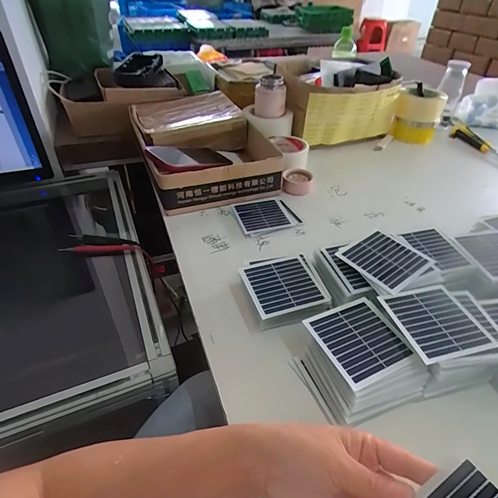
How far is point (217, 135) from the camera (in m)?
0.689
